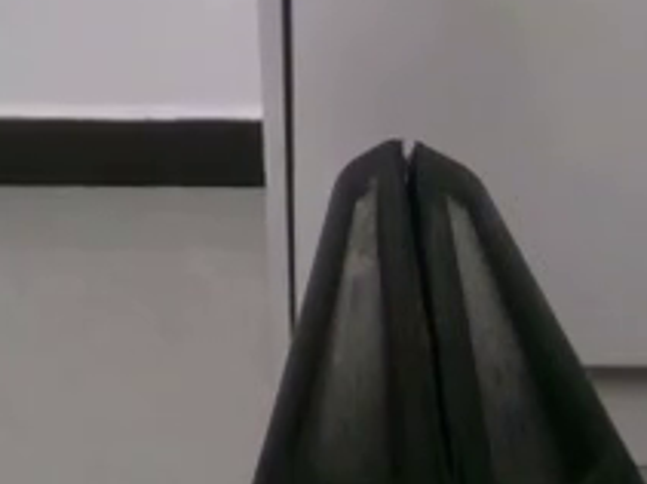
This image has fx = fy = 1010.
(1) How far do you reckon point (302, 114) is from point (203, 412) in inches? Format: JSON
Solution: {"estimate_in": 12.5}
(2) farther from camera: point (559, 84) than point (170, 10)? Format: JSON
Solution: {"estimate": false}
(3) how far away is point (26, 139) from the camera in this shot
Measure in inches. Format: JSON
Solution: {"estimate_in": 28.1}
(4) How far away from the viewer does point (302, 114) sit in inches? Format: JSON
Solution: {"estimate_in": 15.1}
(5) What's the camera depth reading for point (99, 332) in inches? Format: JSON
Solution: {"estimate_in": 26.8}
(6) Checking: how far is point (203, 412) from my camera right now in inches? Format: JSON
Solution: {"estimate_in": 25.6}
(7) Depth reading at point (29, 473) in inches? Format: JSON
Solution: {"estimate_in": 24.6}
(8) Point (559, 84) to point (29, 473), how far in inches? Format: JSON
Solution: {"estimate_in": 16.6}
